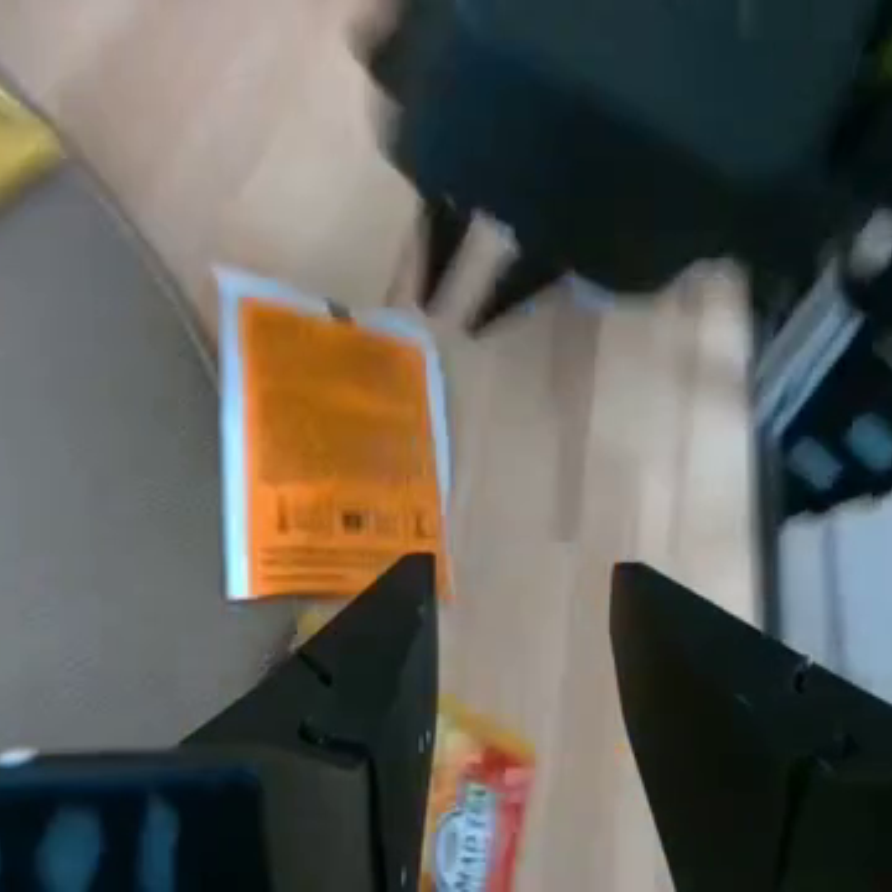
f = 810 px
Question: How far do the fingertips need to slide left or right to match up with the orange packet near [333, 444]? Reply in plain English.
Answer: 1.6 inches to the left, approximately.

Question: How far is the orange packet near [333, 444] beyond where the jaws currently end, along the gripper axis? Reply in plain English.
Answer: Something like 3.4 inches.

